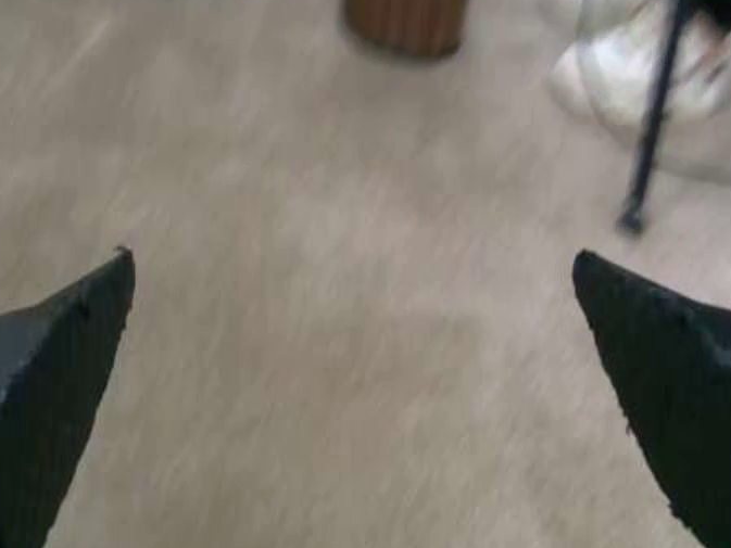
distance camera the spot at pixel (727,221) Roughly 30.5in from the viewpoint.
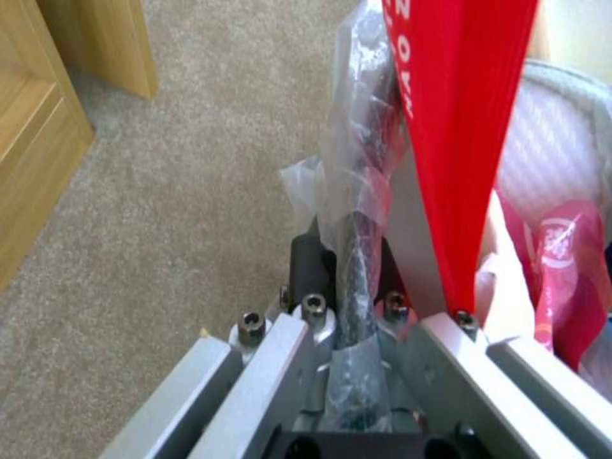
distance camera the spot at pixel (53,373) Roughly 12.8in from the viewpoint.
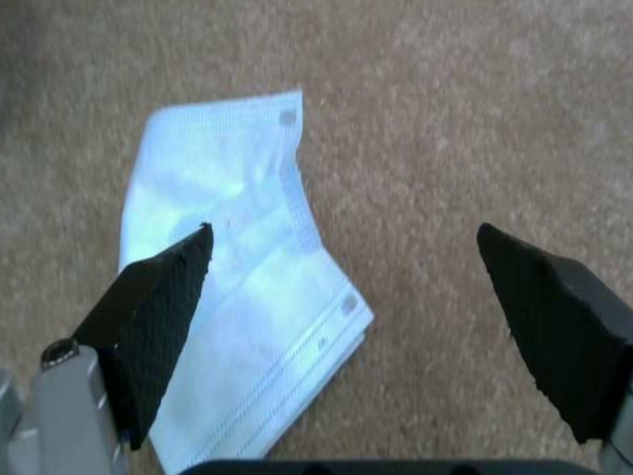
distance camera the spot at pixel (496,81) Roughly 9.1in from the viewpoint.
